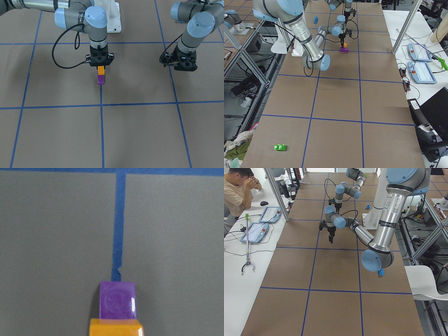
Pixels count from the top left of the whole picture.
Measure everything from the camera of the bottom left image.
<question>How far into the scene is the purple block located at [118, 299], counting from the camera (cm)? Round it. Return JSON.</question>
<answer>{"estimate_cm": 19}</answer>
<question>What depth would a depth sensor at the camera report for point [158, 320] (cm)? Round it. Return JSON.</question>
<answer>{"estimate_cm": 22}</answer>
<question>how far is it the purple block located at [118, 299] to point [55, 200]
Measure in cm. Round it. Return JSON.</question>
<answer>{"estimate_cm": 12}</answer>
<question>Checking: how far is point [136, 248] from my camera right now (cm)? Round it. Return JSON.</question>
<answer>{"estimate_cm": 23}</answer>
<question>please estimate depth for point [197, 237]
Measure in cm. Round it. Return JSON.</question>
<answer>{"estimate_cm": 23}</answer>
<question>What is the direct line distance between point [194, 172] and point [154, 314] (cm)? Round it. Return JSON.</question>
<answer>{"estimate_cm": 15}</answer>
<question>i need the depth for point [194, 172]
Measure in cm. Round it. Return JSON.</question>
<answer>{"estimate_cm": 24}</answer>
